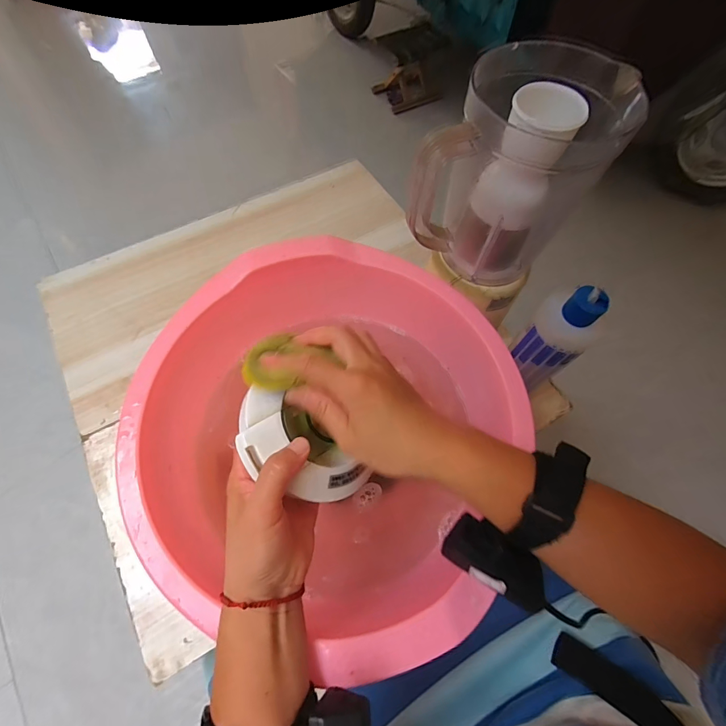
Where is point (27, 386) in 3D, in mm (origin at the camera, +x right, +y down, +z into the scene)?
(-1002, 70, 1120)

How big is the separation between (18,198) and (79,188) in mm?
229

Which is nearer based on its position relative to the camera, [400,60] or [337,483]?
[337,483]

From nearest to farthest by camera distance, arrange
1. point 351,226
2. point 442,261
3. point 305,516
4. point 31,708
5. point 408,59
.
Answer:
point 305,516 < point 442,261 < point 351,226 < point 31,708 < point 408,59

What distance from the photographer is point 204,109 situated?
176.7 cm

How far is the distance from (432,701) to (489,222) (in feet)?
1.576

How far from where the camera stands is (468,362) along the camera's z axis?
1.357ft

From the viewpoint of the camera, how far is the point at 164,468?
0.358 metres

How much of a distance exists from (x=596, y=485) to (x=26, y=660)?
1.253m

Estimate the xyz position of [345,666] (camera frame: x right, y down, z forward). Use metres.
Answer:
(-0.012, 0.212, 0.262)

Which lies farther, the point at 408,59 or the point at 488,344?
the point at 408,59

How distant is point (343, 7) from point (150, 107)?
107.3 cm

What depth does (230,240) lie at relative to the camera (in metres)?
0.636

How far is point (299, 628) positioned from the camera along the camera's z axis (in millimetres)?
259

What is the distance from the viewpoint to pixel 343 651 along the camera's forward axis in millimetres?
266

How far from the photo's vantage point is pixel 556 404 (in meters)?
0.530

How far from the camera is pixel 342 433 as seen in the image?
0.876 ft

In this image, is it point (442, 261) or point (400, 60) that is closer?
point (442, 261)

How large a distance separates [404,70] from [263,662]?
78.37 inches

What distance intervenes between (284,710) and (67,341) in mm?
563

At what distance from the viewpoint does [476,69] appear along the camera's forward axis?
285 mm

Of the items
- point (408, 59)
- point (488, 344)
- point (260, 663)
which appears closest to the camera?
point (260, 663)

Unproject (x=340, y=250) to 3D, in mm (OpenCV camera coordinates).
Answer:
(-25, -127, 425)
